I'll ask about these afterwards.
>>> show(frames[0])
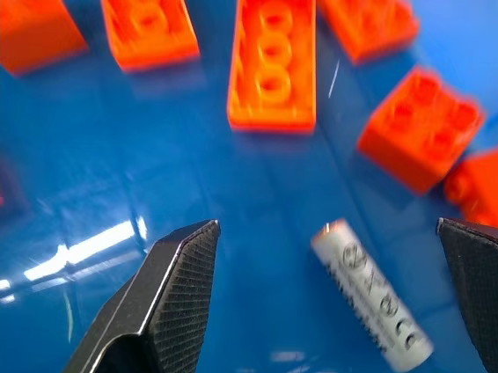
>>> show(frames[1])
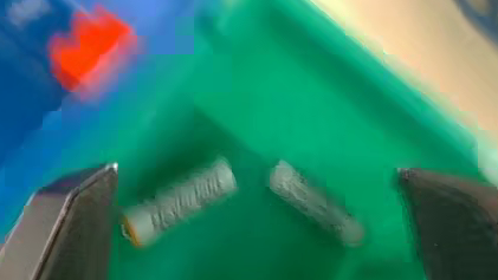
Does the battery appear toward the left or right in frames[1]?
left

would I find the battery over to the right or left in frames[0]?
right

